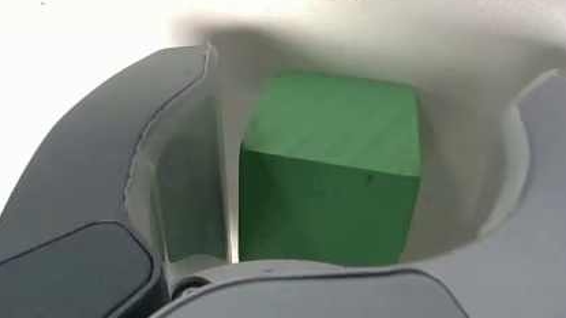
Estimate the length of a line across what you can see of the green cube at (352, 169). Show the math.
Actual size: about 3.9 cm
Opposite edges: (240, 164), (419, 173)
Size in pixels = sqrt((419 - 240)^2 + (173 - 164)^2) = 179 px
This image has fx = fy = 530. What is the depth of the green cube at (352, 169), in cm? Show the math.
Distance from the camera = focal length * actual size / size in pixels = 530 * 3.9 / 179 = 11.5 cm
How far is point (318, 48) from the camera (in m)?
0.146
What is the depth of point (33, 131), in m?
0.196
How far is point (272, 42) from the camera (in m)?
0.149
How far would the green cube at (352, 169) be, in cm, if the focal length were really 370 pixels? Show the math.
Distance from the camera = focal length * actual size / size in pixels = 370 * 3.9 / 179 = 8.1 cm
